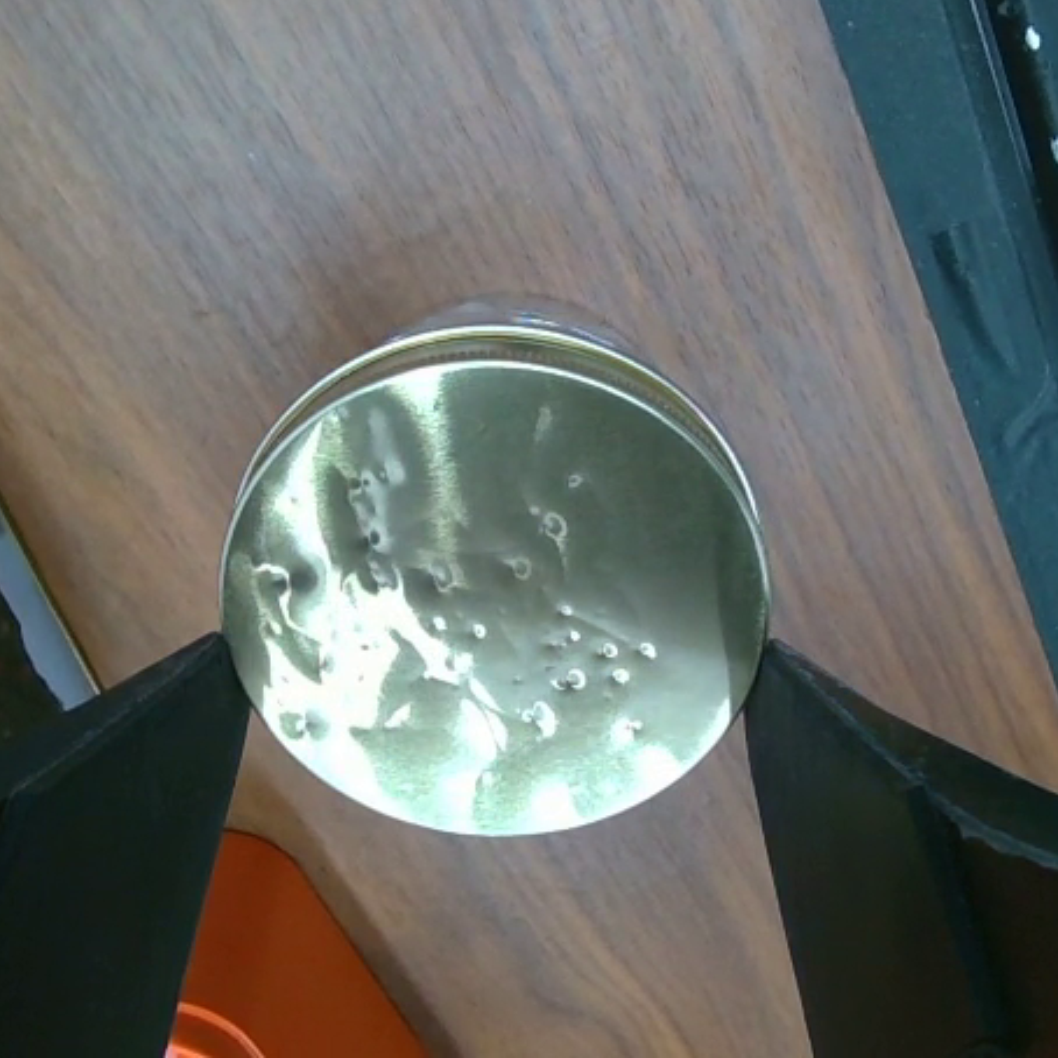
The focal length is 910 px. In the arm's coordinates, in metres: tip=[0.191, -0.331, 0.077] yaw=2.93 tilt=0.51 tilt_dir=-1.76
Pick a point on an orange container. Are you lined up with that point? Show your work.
Orange container: at (280, 986)
Where the gripper would land: (496, 656)
Error right in the picture ≈ -0.051 m
Error up in the picture ≈ -0.099 m
Picture right, in the arm's axes = (cos(yaw), sin(yaw)) = (cos(2.93), sin(2.93)) = (-0.978, 0.210)
Picture up, in the arm's axes = (-sin(yaw), cos(yaw)) = (-0.210, -0.978)
Move = error right × picture right + error up × picture up = -0.051 × (-0.978, 0.210) + (-0.099) × (-0.210, -0.978) = (0.071, 0.086) m
Goal = tip + move = (0.191, -0.331) + (0.071, 0.086) = (0.262, -0.245) m
Length of the move = √(0.071² + 0.086²) = 0.112 m
Lined up (within 0.02 m)? 0.112 ≥ 0.02, so no
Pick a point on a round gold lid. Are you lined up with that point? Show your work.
Round gold lid: at (497, 581)
Where the gripper would land: (496, 656)
Error right in the picture ≈ 0.001 m
Error up in the picture ≈ 0.023 m
Picture right, in the arm's axes = (cos(yaw), sin(yaw)) = (cos(2.93), sin(2.93)) = (-0.978, 0.210)
Picture up, in the arm's axes = (-sin(yaw), cos(yaw)) = (-0.210, -0.978)
Move = error right × picture right + error up × picture up = 0.001 × (-0.978, 0.210) + 0.023 × (-0.210, -0.978) = (-0.006, -0.022) m
Goal = tip + move = (0.191, -0.331) + (-0.006, -0.022) = (0.185, -0.353) m
Length of the move = √((-0.006)² + (-0.022)²) = 0.023 m
Lined up (within 0.02 m)? 0.023 ≥ 0.02, so no
